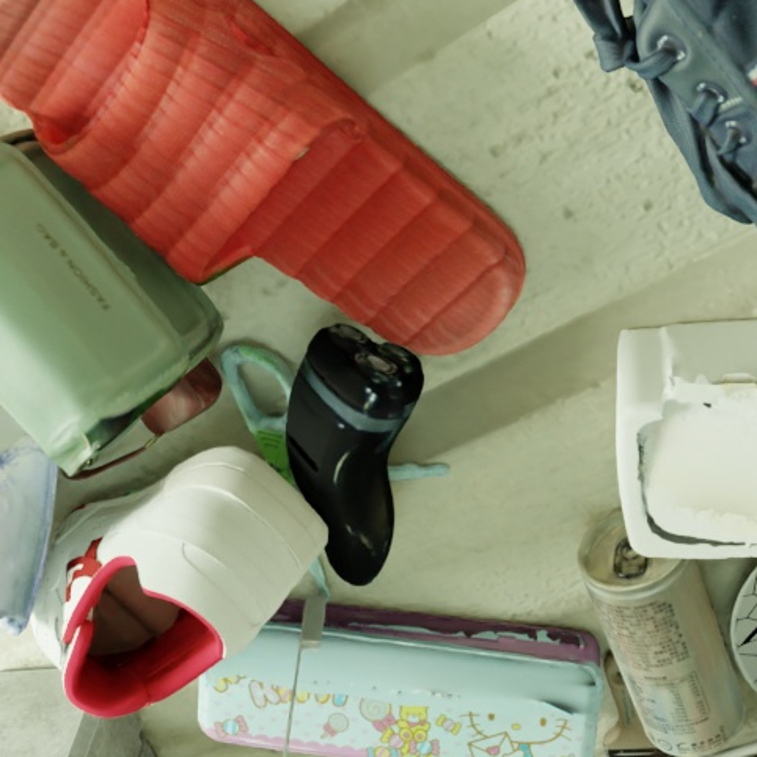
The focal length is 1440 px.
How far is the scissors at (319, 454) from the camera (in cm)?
70.8
